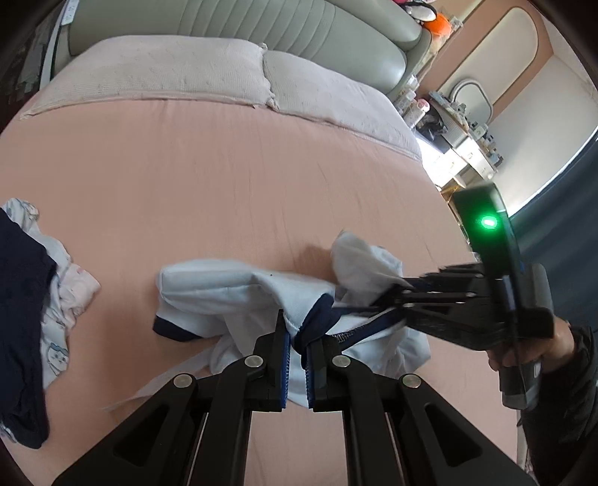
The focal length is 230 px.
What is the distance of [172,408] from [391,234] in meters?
0.46

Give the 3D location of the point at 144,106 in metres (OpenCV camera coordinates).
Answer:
(-0.315, -0.309, 0.326)

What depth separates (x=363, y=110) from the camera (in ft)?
2.10

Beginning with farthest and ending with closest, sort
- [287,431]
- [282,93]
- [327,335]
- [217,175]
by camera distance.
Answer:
[282,93] → [217,175] → [287,431] → [327,335]

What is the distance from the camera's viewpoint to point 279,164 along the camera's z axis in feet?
1.28

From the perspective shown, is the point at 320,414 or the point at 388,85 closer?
the point at 320,414

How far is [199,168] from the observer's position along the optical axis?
1.022 feet

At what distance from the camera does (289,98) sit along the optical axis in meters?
0.49

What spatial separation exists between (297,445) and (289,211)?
316mm

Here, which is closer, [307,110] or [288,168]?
[288,168]

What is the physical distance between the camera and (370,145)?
62.1cm

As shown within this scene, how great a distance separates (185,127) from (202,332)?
361 millimetres

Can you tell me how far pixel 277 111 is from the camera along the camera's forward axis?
0.49 meters

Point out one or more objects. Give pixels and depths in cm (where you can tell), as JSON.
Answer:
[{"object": "pink bed sheet", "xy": [186, 179], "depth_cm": 29.3}, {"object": "dresser", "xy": [467, 142], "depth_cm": 98.2}, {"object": "green headboard", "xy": [243, 26]}]

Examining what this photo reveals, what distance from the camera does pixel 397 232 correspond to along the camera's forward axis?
1.472 ft

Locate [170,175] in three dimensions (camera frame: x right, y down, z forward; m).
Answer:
(-0.181, -0.116, 0.284)

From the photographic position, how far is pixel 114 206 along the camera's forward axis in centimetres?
22.6

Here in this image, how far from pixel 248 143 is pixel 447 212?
0.69 m
